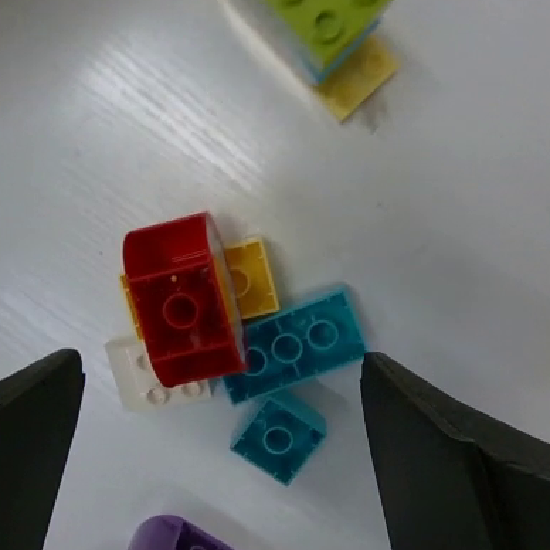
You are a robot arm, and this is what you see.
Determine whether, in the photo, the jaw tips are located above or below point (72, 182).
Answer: below
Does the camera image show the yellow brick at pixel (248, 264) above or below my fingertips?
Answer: above
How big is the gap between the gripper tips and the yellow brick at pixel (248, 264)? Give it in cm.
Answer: 9.0 centimeters
